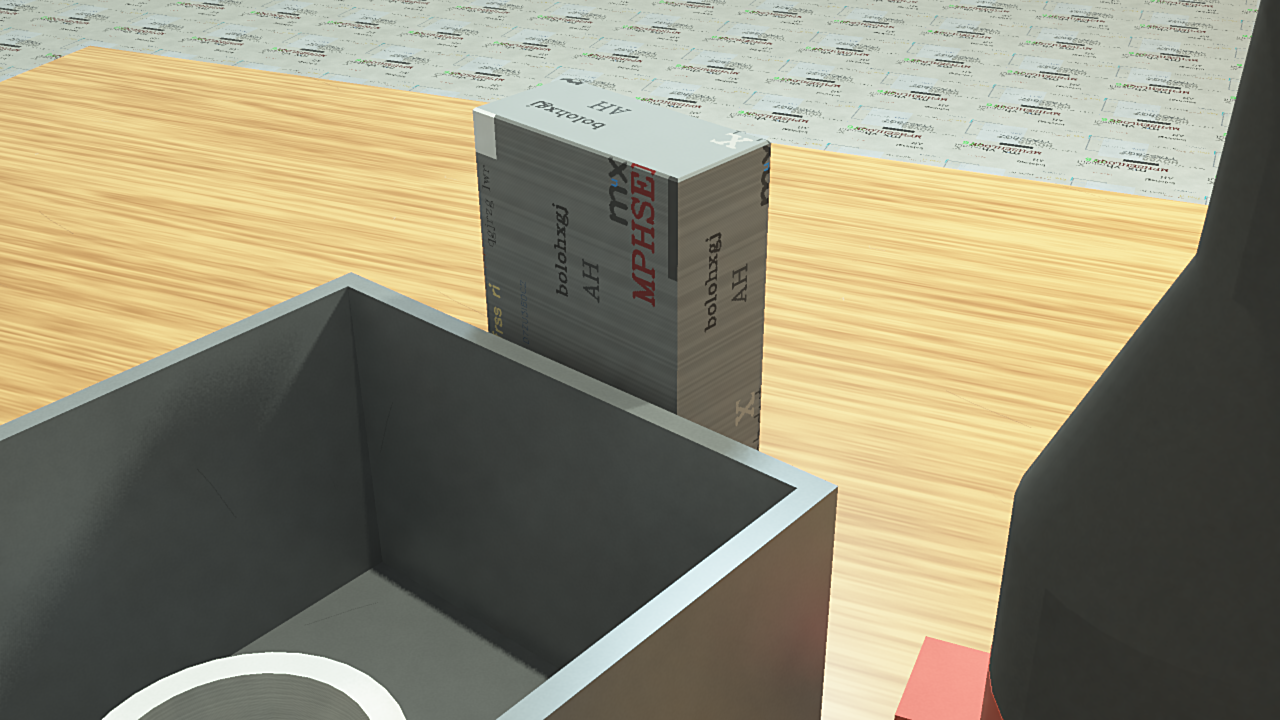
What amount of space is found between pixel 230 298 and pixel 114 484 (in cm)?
31.4

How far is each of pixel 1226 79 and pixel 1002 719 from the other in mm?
3646

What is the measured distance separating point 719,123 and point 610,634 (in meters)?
3.044

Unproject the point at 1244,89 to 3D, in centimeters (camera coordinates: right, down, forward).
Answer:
(8.8, -3.9, 20.6)

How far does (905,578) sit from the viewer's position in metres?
0.530

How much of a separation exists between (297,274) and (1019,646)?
1.887ft

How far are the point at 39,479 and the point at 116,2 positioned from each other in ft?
13.821

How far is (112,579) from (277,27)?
12.436ft

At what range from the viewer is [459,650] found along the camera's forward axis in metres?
0.493

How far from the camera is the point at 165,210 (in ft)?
2.728

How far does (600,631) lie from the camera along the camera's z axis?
0.459 meters

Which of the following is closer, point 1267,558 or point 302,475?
point 1267,558

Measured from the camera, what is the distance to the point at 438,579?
514 millimetres

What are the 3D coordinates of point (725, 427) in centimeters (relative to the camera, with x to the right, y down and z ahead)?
(2.7, 2.1, 43.9)

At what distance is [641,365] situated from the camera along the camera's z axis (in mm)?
421

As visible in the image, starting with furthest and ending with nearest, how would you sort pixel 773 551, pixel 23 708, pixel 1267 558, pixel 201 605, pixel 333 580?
pixel 333 580 → pixel 201 605 → pixel 23 708 → pixel 773 551 → pixel 1267 558

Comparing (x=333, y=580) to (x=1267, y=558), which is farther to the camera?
(x=333, y=580)

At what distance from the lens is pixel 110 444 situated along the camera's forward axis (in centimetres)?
42.5

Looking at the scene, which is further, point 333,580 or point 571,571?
point 333,580

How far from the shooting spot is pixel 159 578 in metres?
0.456

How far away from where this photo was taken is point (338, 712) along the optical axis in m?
0.414

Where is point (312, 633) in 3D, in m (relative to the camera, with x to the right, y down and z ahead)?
(-0.116, 0.097, 0.501)

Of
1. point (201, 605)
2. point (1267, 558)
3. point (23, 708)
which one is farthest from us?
point (201, 605)
